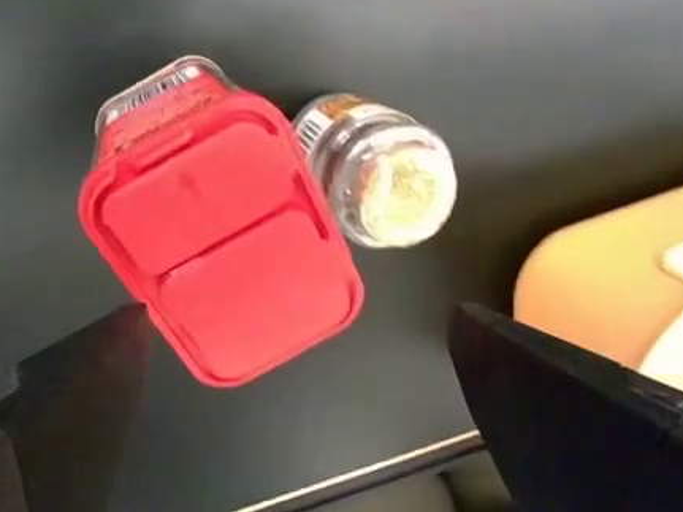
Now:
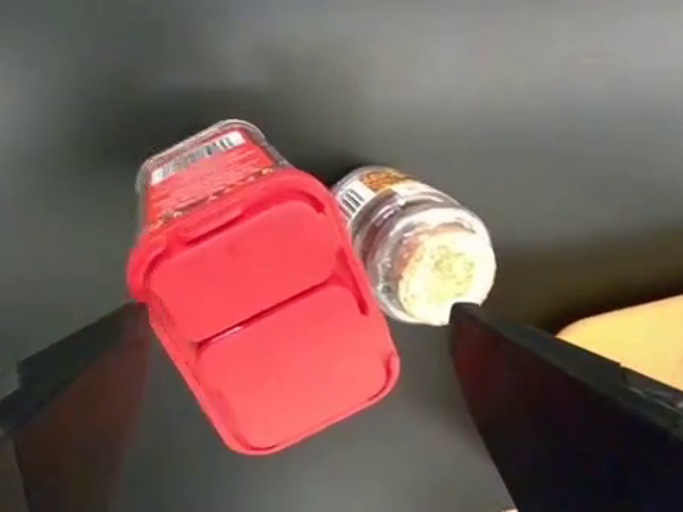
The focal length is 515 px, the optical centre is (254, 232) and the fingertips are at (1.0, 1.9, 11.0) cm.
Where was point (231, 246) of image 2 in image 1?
[182, 173]
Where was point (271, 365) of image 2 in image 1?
[234, 295]
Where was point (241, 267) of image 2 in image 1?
[194, 194]
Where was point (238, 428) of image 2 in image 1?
[205, 361]
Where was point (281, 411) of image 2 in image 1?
[248, 341]
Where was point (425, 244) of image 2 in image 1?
[382, 165]
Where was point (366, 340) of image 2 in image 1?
[329, 266]
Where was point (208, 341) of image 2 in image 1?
[167, 274]
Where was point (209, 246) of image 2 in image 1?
[160, 174]
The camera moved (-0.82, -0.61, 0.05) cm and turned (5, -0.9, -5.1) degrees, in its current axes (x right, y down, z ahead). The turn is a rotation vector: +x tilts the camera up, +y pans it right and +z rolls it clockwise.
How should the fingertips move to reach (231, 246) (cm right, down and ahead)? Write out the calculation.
In image 1: (182, 173)
Lens distortion: small
Corrected for the turn = (182, 173) rotated by (-5, 0.9, 5.1) degrees = (194, 212)
Parallax in x = 194 - 231 = -37 px
Pixels from centre = 194 - 254 = -60 px
Depth = (focal length × move right - pixels from centre × move ahead) / parallax = (515 × (-0.82) - (-60) × 0.05) / (-37) = (-422.3 - (-3)) / (-37) = -419.3 / (-37) = 11.3 cm
Right of the camera = (x - centre x) × depth / focal length = (231 - 254) × 11.3 / 515 = -0.5 cm
Down from the camera = (y - centre y) × depth / focal length = (246 - 232) × 11.3 / 515 = 0.3 cm
Offset = (right, down, depth) - fingertips = (-0.5, 0.3, 11.3) - (1.0, 1.9, 11.0) = (-1.5, -1.6, 0.3) cm
Would the fingertips close on that exact spot? maybe
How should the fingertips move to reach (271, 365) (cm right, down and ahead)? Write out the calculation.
In image 1: (234, 295)
Lens distortion: small
Corrected for the turn = (234, 295) rotated by (-5, 0.9, 5.1) degrees = (234, 339)
Parallax in x = 234 - 271 = -37 px
Pixels from centre = 234 - 254 = -20 px
Depth = (focal length × move right - pixels from centre × move ahead) / parallax = (515 × (-0.82) - (-20) × 0.05) / (-37) = (-422.3 - (-1)) / (-37) = -421.3 / (-37) = 11.4 cm
Right of the camera = (x - centre x) × depth / focal length = (271 - 254) × 11.4 / 515 = 0.4 cm
Down from the camera = (y - centre y) × depth / focal length = (365 - 232) × 11.4 / 515 = 2.9 cm
Offset = (right, down, depth) - fingertips = (0.4, 2.9, 11.4) - (1.0, 1.9, 11.0) = (-0.6, 1.0, 0.4) cm
Would the fingertips close on that exact spot? maybe
